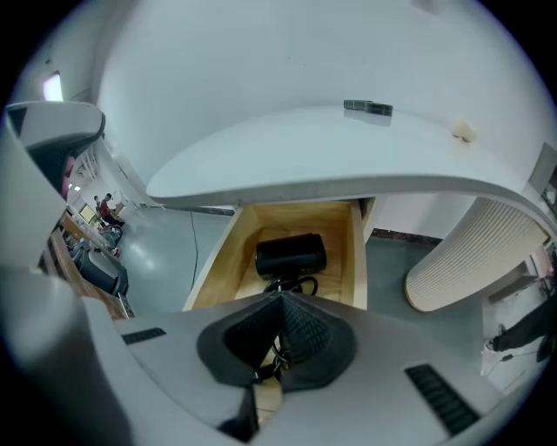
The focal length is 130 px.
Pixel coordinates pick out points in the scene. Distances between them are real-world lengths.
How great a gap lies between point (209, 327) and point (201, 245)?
127.4 centimetres

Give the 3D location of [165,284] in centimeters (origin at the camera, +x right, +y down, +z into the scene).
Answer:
(-102.3, 54.1, 90.1)

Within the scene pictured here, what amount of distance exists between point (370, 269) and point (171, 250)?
5.710ft

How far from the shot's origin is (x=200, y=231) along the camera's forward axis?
48.16 inches

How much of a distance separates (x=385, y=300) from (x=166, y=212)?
2.581 metres

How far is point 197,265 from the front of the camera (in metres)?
0.985

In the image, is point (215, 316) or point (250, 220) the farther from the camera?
point (250, 220)

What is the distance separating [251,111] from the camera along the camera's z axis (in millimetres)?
493

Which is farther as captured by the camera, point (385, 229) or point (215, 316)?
point (385, 229)

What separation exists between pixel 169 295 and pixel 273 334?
129.3 cm

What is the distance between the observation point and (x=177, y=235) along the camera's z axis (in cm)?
126.5

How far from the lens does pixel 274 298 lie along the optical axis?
90 millimetres

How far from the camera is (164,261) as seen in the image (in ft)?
3.492

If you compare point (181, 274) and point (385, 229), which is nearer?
point (385, 229)

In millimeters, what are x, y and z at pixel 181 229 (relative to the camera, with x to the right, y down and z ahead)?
(-1131, 59, 1311)

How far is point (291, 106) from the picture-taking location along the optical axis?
0.434 meters

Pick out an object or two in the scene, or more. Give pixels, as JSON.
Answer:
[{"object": "open wooden drawer", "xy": [360, 252]}, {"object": "white table", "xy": [348, 165]}]

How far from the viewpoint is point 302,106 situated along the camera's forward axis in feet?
1.377
